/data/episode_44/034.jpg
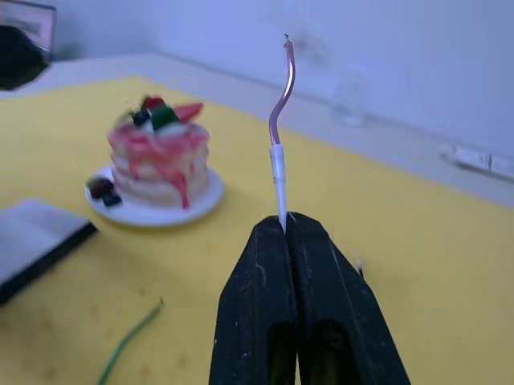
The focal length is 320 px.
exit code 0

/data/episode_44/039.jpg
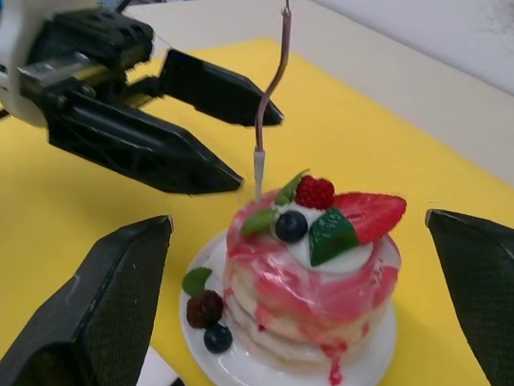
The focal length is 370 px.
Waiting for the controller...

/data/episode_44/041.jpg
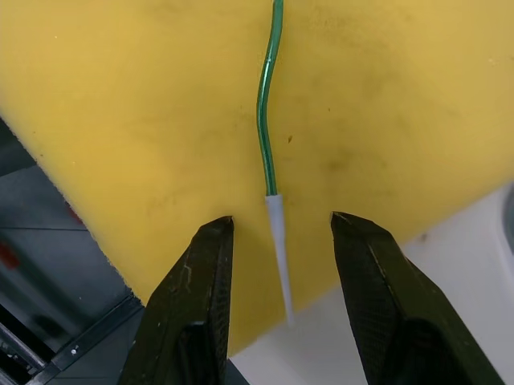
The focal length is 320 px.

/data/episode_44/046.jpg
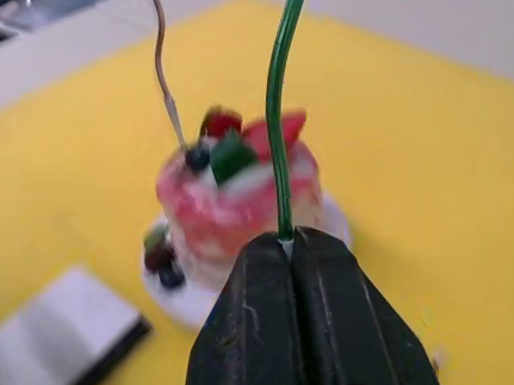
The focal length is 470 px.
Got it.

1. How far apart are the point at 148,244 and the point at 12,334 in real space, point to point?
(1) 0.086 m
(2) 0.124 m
1
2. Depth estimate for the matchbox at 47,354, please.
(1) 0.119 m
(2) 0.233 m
2
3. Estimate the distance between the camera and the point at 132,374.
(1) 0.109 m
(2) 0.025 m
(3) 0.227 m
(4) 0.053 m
3
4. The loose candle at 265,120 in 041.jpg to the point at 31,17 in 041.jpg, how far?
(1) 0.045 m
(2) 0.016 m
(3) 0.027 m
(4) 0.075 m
4
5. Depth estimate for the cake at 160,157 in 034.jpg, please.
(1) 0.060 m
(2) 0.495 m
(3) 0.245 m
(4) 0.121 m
3
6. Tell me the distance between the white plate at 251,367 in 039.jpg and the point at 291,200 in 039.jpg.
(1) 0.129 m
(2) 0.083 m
2
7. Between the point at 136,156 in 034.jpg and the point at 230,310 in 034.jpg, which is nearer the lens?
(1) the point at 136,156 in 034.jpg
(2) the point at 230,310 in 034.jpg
2
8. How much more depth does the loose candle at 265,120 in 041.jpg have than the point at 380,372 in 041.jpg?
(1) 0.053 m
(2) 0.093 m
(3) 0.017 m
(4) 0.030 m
4
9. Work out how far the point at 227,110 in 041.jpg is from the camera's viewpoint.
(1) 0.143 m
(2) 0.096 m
2
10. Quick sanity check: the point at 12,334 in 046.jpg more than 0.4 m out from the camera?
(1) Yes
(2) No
2
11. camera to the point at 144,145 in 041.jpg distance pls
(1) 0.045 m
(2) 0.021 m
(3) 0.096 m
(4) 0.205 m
3
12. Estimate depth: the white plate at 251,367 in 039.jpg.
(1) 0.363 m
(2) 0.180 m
2
